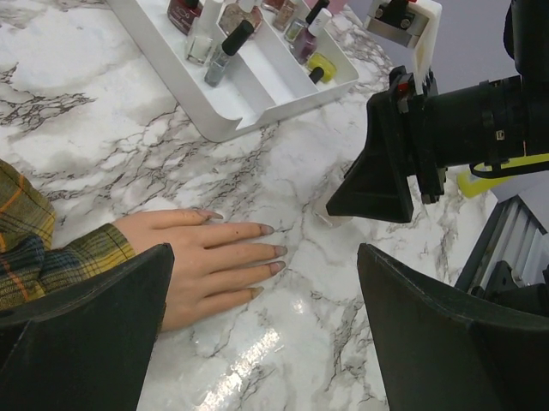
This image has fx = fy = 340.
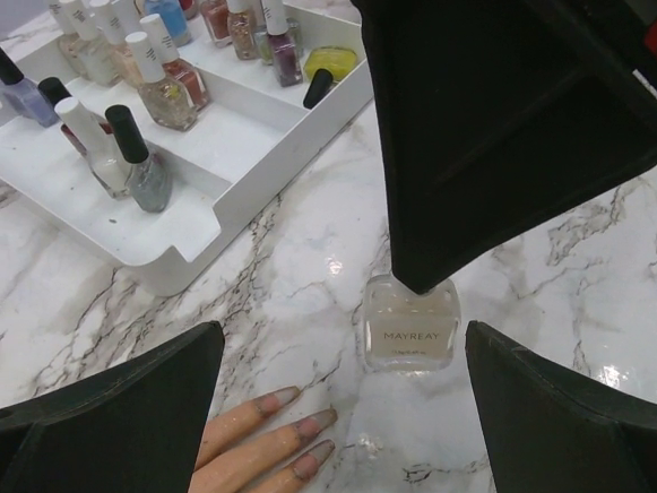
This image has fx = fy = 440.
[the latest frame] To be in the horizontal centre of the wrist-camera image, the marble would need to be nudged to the left.
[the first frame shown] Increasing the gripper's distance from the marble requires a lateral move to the right.
